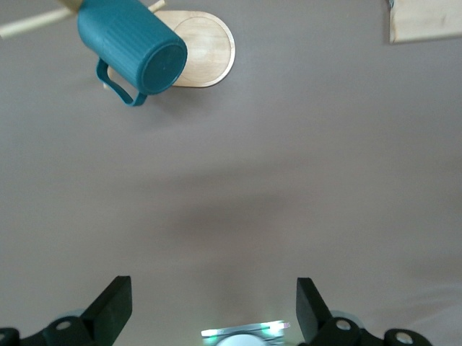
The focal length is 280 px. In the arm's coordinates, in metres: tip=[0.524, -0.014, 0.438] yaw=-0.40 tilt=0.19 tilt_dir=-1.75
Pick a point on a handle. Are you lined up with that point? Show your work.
Handle: at (102, 68)
Where the gripper would land: (218, 148)
Offset right in the image ≈ -0.141 m
Offset up in the image ≈ 0.144 m
Image right, in the arm's axes = (cos(yaw), sin(yaw)) = (cos(-0.40), sin(-0.40)) = (0.921, -0.389)
Image up, in the arm's axes = (-sin(yaw), cos(yaw)) = (0.389, 0.921)
Move = offset right × image right + offset up × image up = -0.141 × (0.921, -0.389) + 0.144 × (0.389, 0.921) = (-0.074, 0.187) m
Goal = tip + move = (0.524, -0.014) + (-0.074, 0.187) = (0.450, 0.173) m
Distance to move = √((-0.074)² + 0.187²) = 0.201 m
Lined up (within 0.02 m)? 0.201 ≥ 0.02, so no
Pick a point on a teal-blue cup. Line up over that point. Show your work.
Teal-blue cup: at (131, 40)
Where the gripper would land: (218, 148)
Offset right in the image ≈ -0.084 m
Offset up in the image ≈ 0.164 m
Image right, in the arm's axes = (cos(yaw), sin(yaw)) = (cos(-0.40), sin(-0.40)) = (0.921, -0.389)
Image up, in the arm's axes = (-sin(yaw), cos(yaw)) = (0.389, 0.921)
Move = offset right × image right + offset up × image up = -0.084 × (0.921, -0.389) + 0.164 × (0.389, 0.921) = (-0.014, 0.184) m
Goal = tip + move = (0.524, -0.014) + (-0.014, 0.184) = (0.510, 0.170) m
Distance to move = √((-0.014)² + 0.184²) = 0.185 m
Lined up before the move (within 0.02 m)? 0.185 ≥ 0.02, so no
